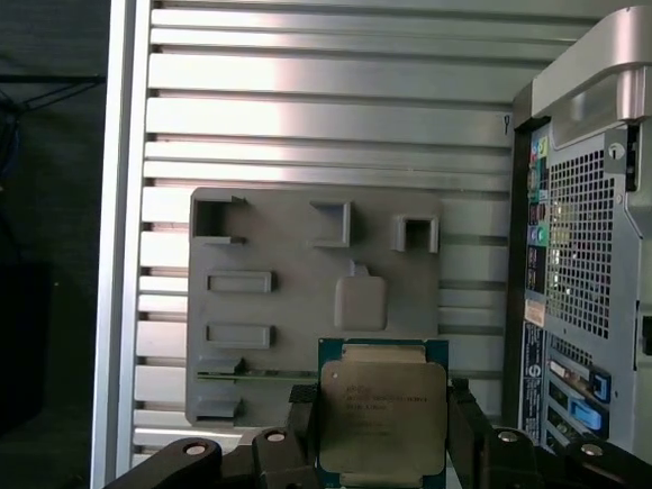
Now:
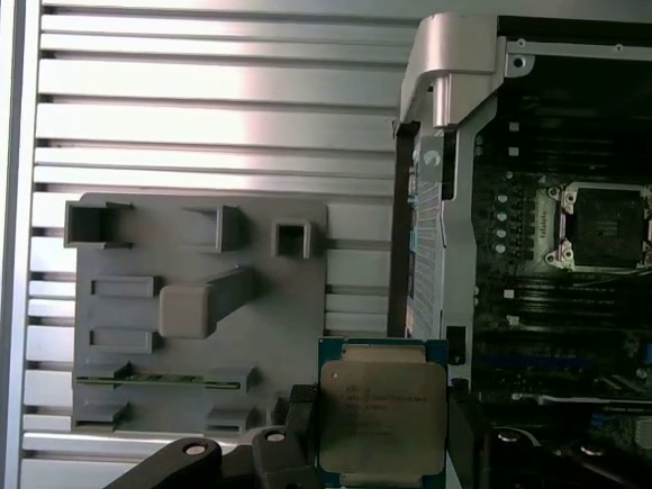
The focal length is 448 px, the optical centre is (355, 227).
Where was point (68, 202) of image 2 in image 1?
[192, 196]
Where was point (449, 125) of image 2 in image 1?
[639, 118]
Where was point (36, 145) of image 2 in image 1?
[146, 140]
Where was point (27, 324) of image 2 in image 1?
[137, 319]
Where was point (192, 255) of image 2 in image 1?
[307, 250]
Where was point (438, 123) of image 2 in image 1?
[625, 115]
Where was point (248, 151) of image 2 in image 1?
[361, 146]
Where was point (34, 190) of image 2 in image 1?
[144, 185]
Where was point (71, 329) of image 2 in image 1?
[183, 325]
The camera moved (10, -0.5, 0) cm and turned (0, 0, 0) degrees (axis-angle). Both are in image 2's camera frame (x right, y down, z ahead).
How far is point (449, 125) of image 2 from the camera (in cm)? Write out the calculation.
Match in image 1: (639, 118)
Lens distortion: small
Without the rotation = (639, 118) rotated by (0, 0, 0) degrees = (639, 118)
Shift in x = 639 - 449 = 190 px
Pixels from centre = 639 - 355 = 284 px
Depth = (focal length * move right - pixels from centre * move ahead) / shift = (448 * 10 - 284 * 0) / 190 = (4480 - 0) / 190 = 4480 / 190 = 23.6 cm
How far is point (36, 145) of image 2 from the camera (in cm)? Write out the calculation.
Match in image 1: (146, 140)
Lens distortion: small
Without the rotation = (146, 140) rotated by (0, 0, 0) degrees = (146, 140)
Shift in x = 146 - 36 = 110 px
Pixels from centre = 146 - 355 = -209 px
Depth = (focal length * move right - pixels from centre * move ahead) / shift = (448 * 10 - (-209) * 0) / 110 = (4480 - 0) / 110 = 4480 / 110 = 40.7 cm
